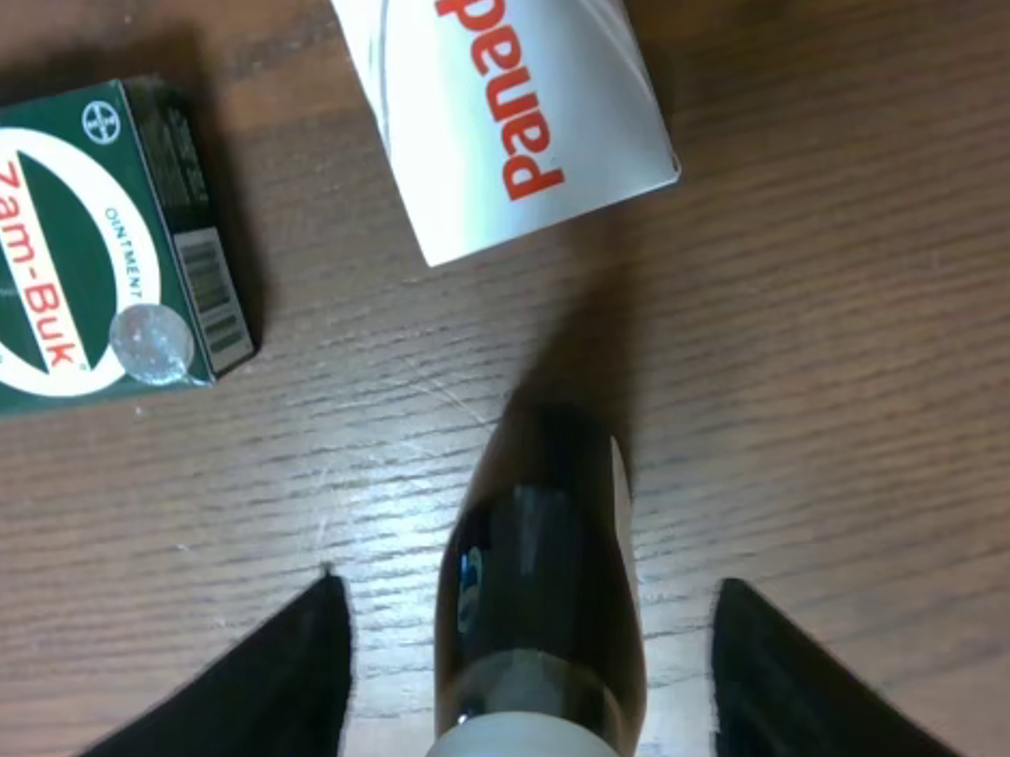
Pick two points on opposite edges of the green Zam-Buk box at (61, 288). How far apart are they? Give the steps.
True size ≈ 6.1 cm
Edges: (10, 107), (93, 401)
Size in pixels = √((93 − 10)² + (401 − 107)²) = 305 px
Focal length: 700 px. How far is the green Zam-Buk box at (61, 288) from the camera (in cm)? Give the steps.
Distance from the camera = focal length × true size ÷ size in pixels = 700 × 6.1 ÷ 305 = 14.0 cm
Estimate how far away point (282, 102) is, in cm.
15.5
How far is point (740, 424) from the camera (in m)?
0.17
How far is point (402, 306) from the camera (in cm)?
16.6
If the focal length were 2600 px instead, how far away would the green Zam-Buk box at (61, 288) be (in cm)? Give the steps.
Distance from the camera = focal length × true size ÷ size in pixels = 2600 × 6.1 ÷ 305 = 52.0 cm
